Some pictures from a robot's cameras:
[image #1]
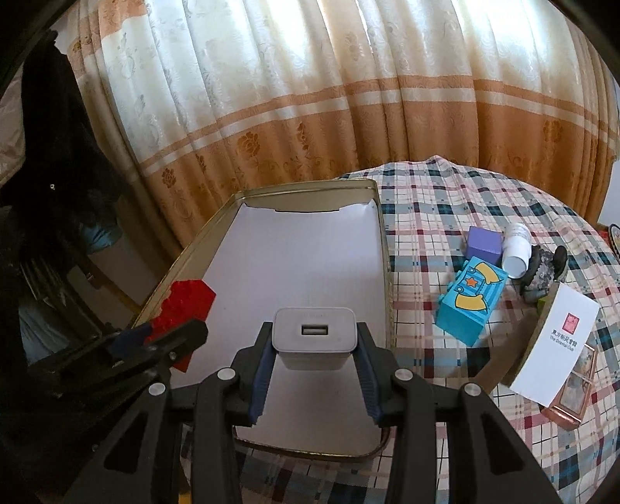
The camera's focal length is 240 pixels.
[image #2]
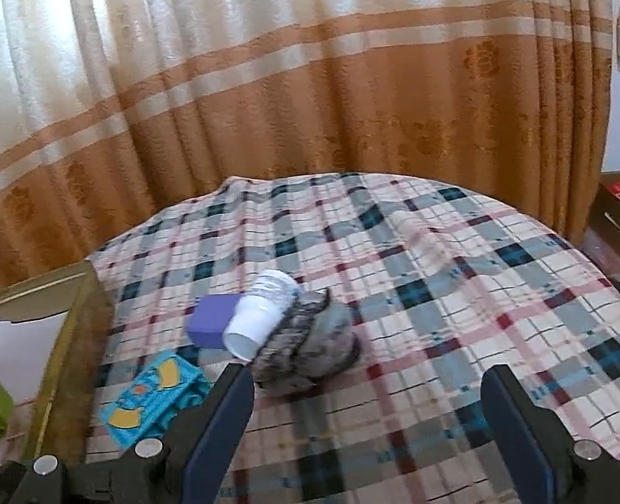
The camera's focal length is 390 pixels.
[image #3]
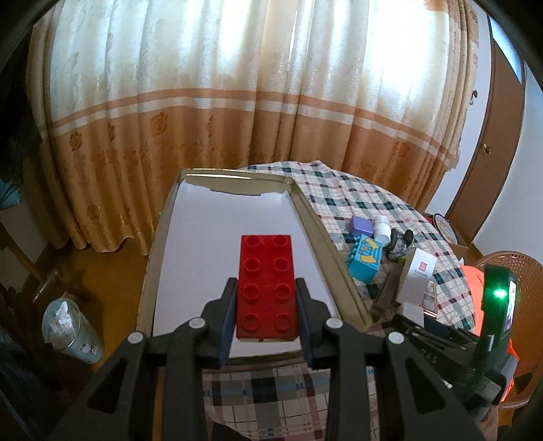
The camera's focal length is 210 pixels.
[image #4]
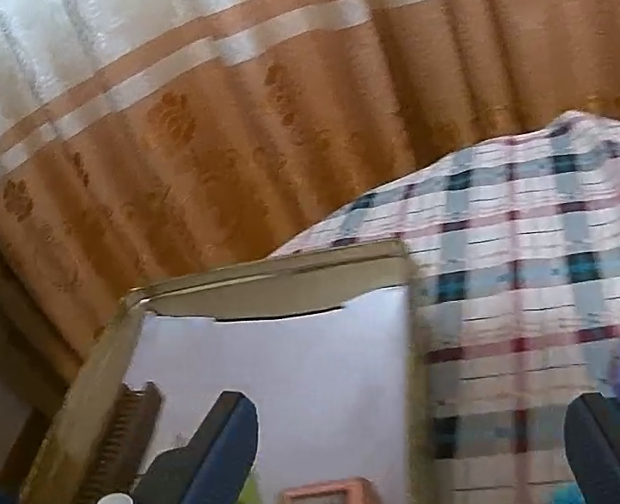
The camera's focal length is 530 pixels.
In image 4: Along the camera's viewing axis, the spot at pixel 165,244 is 85.3 cm out.
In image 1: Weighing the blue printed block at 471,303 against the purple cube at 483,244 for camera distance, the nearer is the blue printed block.
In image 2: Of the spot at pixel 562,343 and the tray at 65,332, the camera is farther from the tray at 65,332.
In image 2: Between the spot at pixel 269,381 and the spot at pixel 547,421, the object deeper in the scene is the spot at pixel 269,381.
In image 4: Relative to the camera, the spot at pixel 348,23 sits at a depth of 54.3 cm.
